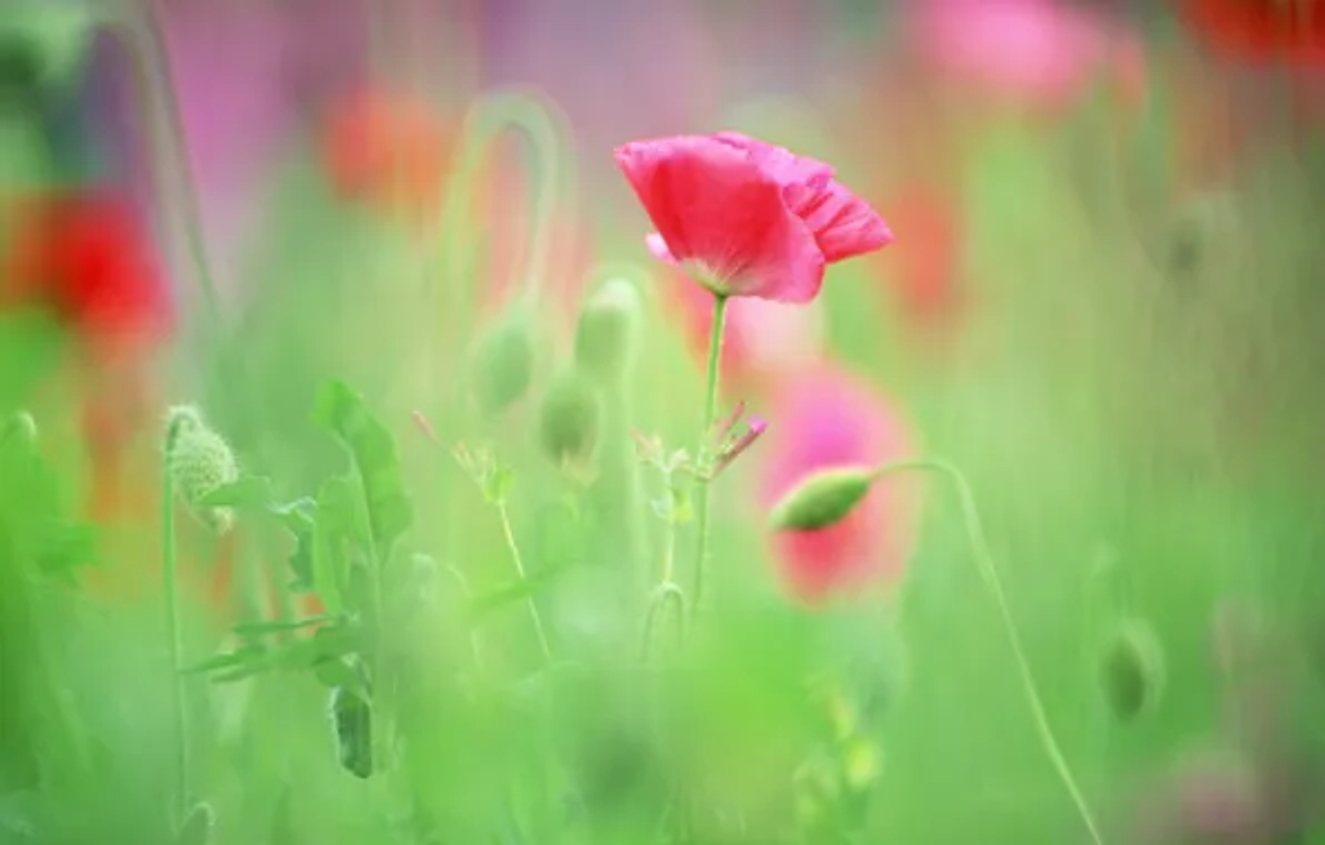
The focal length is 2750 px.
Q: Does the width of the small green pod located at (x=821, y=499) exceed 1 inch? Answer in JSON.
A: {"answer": false}
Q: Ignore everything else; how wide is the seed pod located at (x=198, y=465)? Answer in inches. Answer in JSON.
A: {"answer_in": 0.5}
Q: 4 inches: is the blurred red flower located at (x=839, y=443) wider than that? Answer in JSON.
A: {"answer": false}
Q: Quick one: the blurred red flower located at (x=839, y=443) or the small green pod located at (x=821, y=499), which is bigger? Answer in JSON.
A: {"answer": "blurred red flower"}
